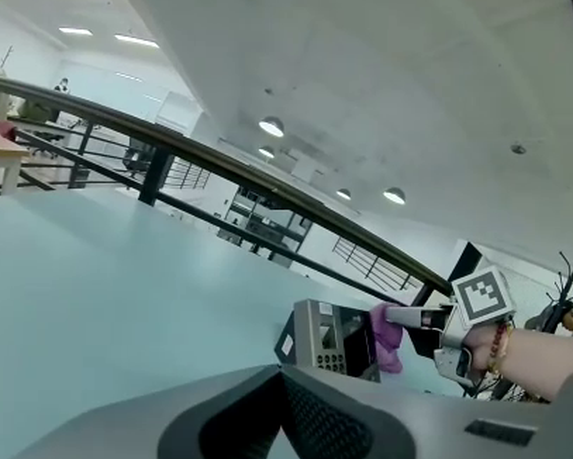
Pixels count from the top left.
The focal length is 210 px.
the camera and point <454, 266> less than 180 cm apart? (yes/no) no
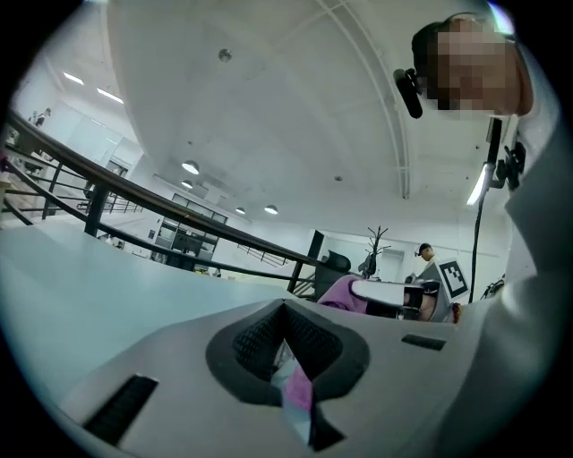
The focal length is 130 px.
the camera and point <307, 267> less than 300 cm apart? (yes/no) no
